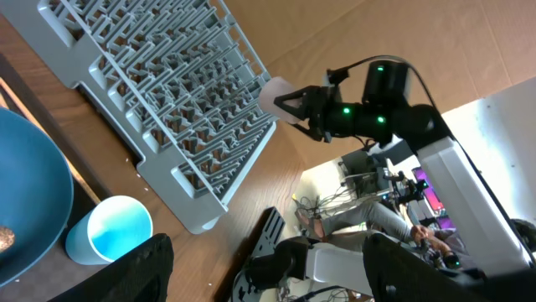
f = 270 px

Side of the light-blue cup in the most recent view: left.
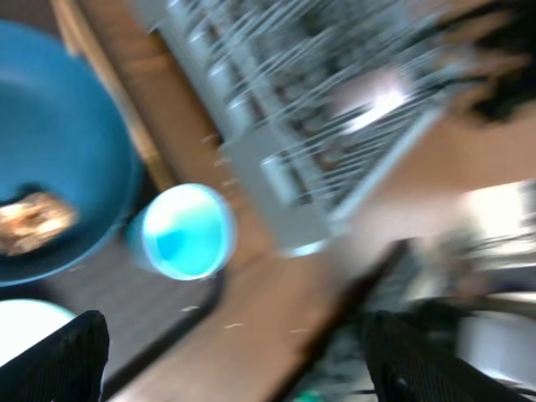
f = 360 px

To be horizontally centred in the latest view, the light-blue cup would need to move right.
